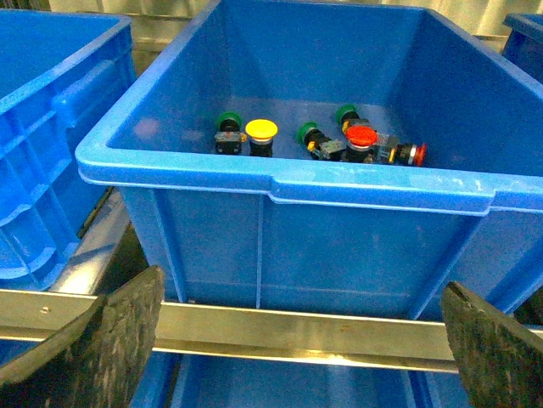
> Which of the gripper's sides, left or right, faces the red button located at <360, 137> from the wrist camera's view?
Right.
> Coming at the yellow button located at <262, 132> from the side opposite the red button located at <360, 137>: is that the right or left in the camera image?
Left.
